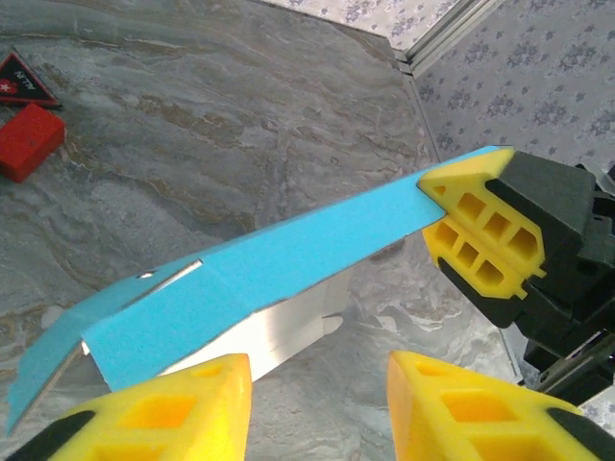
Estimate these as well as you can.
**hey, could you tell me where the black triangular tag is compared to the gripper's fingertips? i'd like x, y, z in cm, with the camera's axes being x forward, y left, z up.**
(25.0, 26.8, 16.6)

